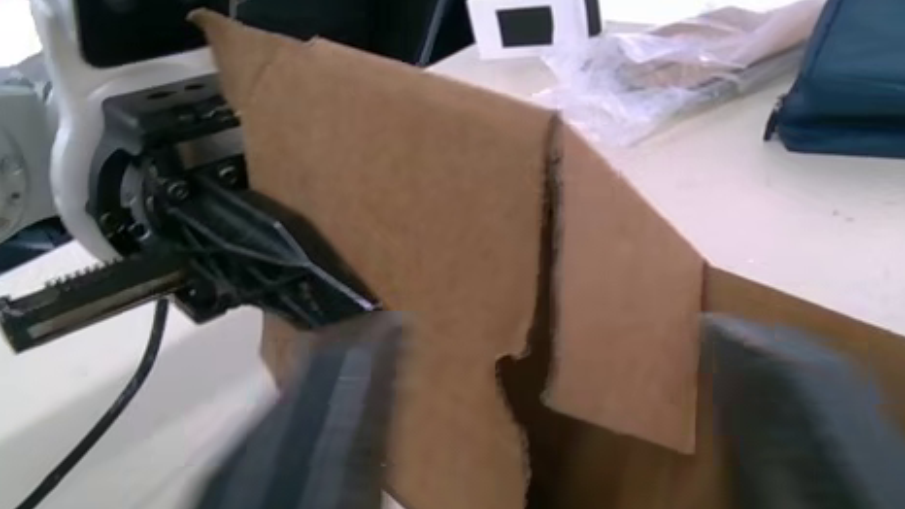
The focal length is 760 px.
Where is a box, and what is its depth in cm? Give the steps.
Position in the image: (540, 8)
Opposite edges: (471, 17), (599, 3)
Size in pixels = √((599 - 471)² + (17 - 3)²) = 129 px
True size ≈ 13.1 cm
Distance = focal length × true size / size in pixels = 760 × 13.1 / 129 = 77.2 cm
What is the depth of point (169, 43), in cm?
19.8
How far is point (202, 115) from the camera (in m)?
0.20
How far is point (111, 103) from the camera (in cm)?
19.4
